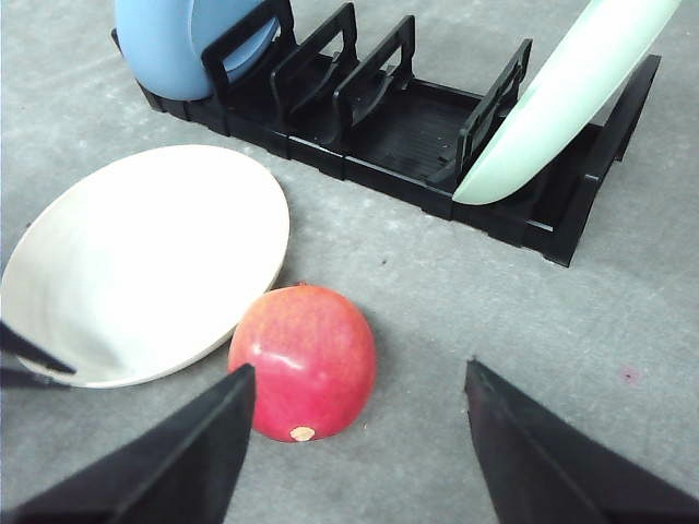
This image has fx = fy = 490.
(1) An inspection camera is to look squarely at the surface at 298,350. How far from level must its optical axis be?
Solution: Approximately 72°.
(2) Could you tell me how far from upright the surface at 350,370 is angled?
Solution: Approximately 33°.
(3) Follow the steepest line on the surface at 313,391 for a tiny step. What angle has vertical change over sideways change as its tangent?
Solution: Approximately 52°.
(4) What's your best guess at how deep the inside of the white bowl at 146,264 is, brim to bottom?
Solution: Approximately 3 centimetres.
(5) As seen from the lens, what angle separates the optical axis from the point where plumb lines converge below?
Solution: Approximately 36°.
